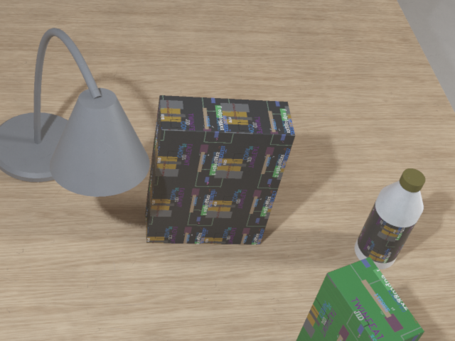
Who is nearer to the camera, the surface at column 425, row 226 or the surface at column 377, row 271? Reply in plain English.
That's the surface at column 377, row 271.
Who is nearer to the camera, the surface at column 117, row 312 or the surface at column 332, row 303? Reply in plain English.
That's the surface at column 332, row 303.
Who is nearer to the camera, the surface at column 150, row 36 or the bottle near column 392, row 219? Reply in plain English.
That's the bottle near column 392, row 219.
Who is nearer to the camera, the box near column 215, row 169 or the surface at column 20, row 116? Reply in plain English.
That's the box near column 215, row 169.
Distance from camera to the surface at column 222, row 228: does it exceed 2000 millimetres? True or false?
false
